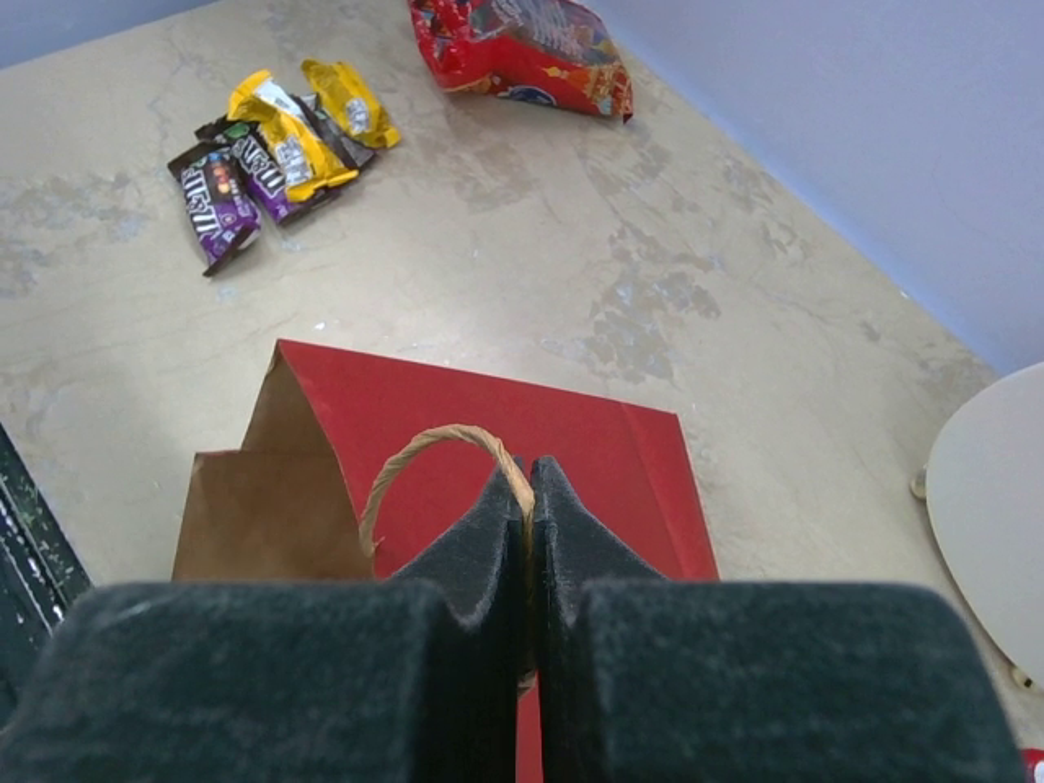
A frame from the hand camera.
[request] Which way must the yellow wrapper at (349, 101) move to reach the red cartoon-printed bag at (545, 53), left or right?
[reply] right
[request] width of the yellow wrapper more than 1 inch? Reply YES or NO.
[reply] YES
